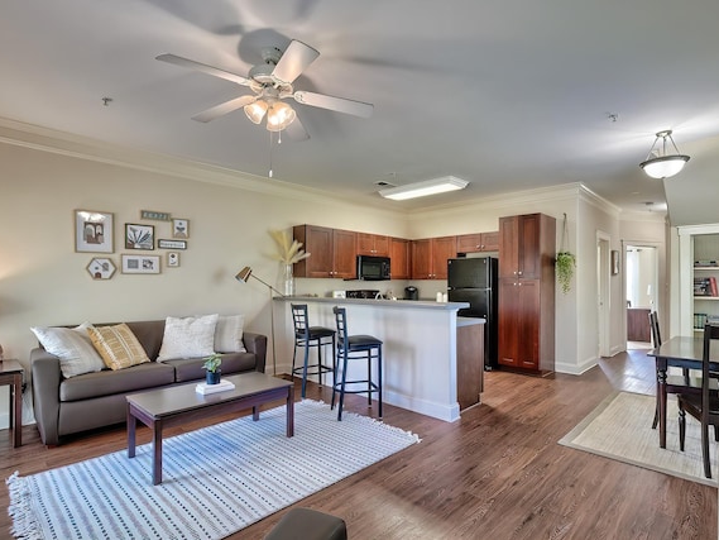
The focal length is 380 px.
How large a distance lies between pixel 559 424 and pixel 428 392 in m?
1.22

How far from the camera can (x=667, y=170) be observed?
10.9ft

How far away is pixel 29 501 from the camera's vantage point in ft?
7.73

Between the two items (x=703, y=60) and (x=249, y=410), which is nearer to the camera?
(x=703, y=60)

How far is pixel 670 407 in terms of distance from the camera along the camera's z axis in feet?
12.9

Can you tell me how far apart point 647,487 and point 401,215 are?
5.83 meters

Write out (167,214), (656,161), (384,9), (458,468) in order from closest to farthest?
(384,9), (458,468), (656,161), (167,214)

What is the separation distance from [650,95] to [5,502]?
5107 millimetres

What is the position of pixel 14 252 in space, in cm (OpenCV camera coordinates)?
(-317, -16, 361)

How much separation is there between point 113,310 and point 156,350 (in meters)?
0.62

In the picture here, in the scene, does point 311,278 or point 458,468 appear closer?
point 458,468

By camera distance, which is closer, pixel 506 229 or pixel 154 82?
pixel 154 82

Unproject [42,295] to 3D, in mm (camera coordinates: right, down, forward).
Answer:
(-3038, 243, 3752)

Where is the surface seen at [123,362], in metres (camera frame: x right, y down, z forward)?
(-2.21, 0.87, 3.64)

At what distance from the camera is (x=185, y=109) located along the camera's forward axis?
3193mm

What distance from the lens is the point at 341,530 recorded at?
1.00 meters

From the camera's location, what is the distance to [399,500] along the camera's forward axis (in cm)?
232

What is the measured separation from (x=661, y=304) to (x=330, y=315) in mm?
6980

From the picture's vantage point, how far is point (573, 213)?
17.9 feet

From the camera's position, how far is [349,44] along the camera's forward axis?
2254 mm

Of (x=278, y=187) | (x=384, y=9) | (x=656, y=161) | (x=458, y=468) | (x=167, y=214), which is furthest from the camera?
(x=278, y=187)

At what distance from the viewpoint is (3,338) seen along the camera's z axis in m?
3.56

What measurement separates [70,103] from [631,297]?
34.7ft
